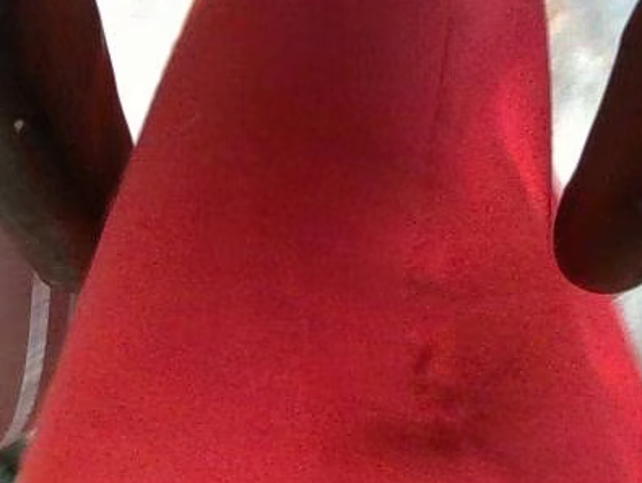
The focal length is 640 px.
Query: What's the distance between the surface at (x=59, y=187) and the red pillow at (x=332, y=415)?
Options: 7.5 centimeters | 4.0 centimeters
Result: 4.0 centimeters
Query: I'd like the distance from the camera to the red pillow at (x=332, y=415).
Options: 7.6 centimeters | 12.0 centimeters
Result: 7.6 centimeters
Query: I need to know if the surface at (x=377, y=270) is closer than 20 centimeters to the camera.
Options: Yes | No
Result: Yes
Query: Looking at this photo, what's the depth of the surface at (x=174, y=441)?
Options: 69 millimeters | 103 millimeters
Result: 69 millimeters
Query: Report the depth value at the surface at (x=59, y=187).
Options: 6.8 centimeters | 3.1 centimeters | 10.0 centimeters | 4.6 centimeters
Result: 6.8 centimeters
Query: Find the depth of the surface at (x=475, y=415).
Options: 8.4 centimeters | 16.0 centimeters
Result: 8.4 centimeters
